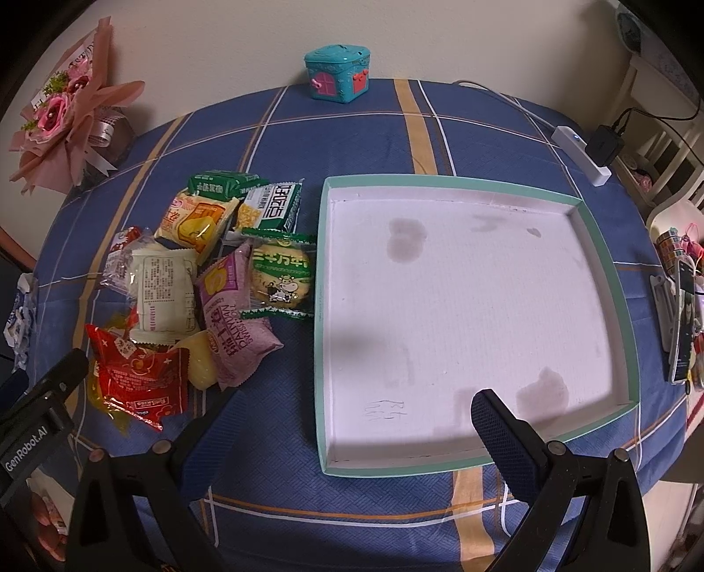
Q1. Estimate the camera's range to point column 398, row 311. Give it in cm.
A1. 19.8 cm.

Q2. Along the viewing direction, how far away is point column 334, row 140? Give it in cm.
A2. 27.2 cm.

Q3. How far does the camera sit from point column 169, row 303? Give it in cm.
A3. 17.4 cm.

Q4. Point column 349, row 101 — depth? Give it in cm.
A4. 30.9 cm.

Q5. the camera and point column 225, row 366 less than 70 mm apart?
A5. No.

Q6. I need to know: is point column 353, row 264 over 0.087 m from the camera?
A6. Yes.

